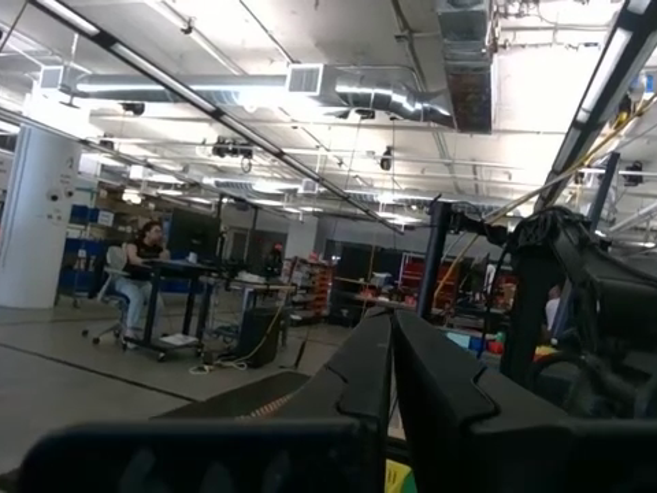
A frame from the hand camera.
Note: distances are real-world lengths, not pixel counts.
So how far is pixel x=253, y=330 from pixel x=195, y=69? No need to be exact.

95 in

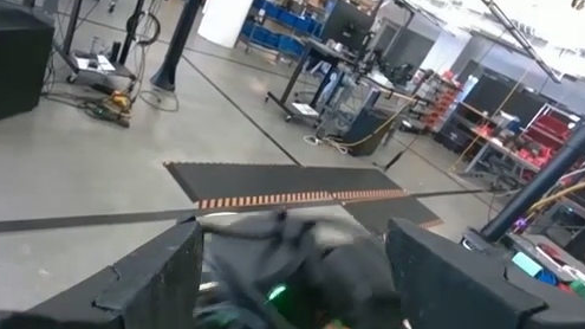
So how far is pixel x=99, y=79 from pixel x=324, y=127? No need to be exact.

104 in

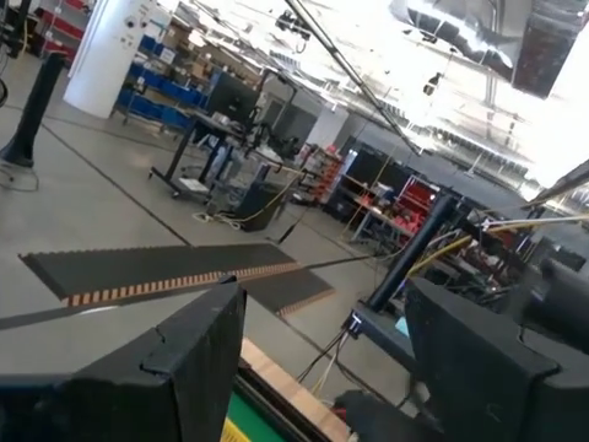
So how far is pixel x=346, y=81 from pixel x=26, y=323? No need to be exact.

204 in

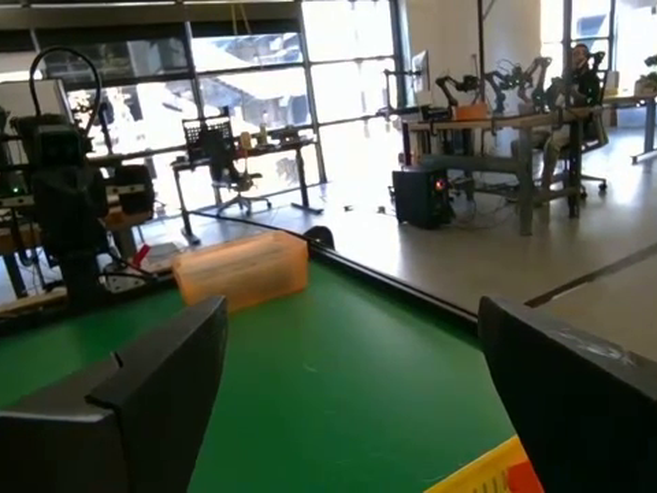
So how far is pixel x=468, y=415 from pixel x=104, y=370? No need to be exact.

13 in

